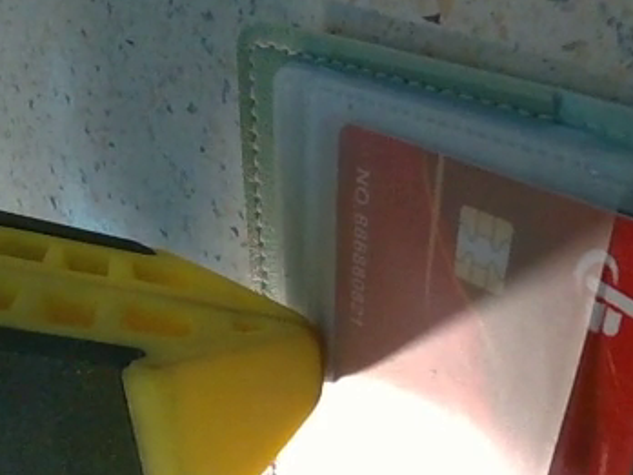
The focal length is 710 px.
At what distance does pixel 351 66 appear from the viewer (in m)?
0.12

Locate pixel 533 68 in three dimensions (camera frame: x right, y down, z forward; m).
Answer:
(0.028, -0.022, 0.091)

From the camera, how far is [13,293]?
108mm

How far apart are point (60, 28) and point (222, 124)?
6.7 centimetres

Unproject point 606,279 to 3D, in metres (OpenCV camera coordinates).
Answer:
(0.035, 0.005, 0.082)

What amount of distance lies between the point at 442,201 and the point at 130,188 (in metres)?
0.11

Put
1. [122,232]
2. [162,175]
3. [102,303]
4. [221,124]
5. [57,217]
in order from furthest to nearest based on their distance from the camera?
[57,217] > [122,232] > [162,175] > [221,124] > [102,303]

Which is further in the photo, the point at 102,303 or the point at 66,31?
the point at 66,31

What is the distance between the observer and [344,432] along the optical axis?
0.438 ft

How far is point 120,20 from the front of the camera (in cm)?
16.7

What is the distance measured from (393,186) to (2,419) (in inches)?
2.36

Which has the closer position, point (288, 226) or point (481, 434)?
point (481, 434)

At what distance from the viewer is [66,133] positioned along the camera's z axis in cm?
20.6

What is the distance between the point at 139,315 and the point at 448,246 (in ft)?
0.16

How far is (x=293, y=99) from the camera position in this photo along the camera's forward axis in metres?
0.12

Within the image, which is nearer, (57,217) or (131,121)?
(131,121)

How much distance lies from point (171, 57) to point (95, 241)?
0.04m

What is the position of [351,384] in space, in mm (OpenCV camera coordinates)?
(6, 26, 126)

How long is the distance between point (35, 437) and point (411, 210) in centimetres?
5.8

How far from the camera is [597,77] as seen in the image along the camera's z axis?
0.09m

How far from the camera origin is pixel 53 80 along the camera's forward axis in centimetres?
20.2

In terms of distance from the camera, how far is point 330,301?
124mm

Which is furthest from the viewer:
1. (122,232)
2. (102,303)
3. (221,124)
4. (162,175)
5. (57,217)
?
(57,217)
